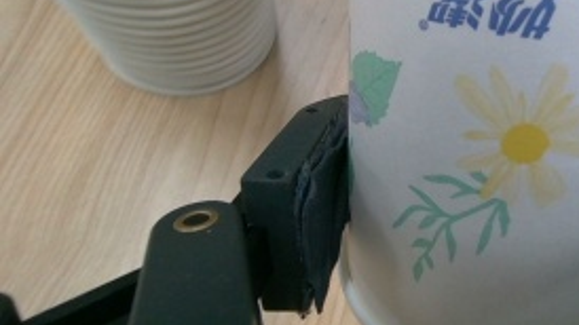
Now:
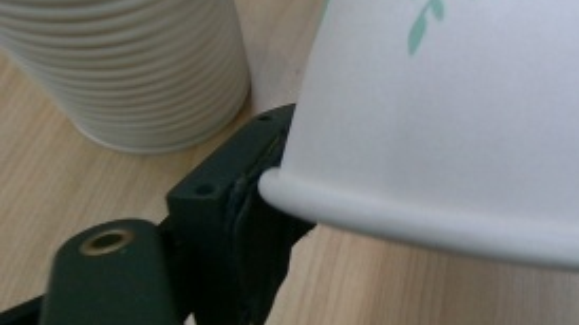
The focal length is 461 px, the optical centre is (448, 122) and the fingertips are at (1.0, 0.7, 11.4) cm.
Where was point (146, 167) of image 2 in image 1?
[177, 108]
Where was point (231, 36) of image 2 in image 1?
out of view
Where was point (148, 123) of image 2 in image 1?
[181, 65]
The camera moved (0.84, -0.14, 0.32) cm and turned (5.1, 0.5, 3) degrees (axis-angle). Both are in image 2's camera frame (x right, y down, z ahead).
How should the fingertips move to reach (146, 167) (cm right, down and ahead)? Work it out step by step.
Match in image 1: (177, 108)
Lens distortion: small
Corrected for the turn = (177, 108) rotated by (-5.1, -0.5, -3) degrees = (172, 164)
Parallax in x = 172 - 146 = 26 px
Pixels from centre = 172 - 448 = -276 px
Depth = (focal length * move right - pixels from centre * move ahead) / parallax = (461 * 0.84 - (-276) * 0.32) / 26 = (387.24 - (-88.32)) / 26 = 475.56 / 26 = 18.3 cm
Right of the camera = (x - centre x) * depth / focal length = (146 - 448) * 18.3 / 461 = -12.0 cm
Down from the camera = (y - centre y) * depth / focal length = (167 - 122) * 18.3 / 461 = 1.8 cm
Offset = (right, down, depth) - fingertips = (-12.0, 1.8, 18.3) - (1.0, 0.7, 11.4) = (-13.0, 1.1, 6.9) cm
Between the fingers? no
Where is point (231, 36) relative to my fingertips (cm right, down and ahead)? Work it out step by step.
Match in image 1: out of view, so can't triangulate
Depth by eye: about 17.4 cm
Right of the camera = (x - centre x) * depth / focal length = (231 - 448) * 17.4 / 461 = -8.2 cm
Down from the camera = (y - centre y) * depth / focal length = (36 - 122) * 17.4 / 461 = -3.2 cm
Offset = (right, down, depth) - fingertips = (-8.2, -3.2, 17.4) - (1.0, 0.7, 11.4) = (-9.2, -3.9, 6.0) cm
Between the fingers? no
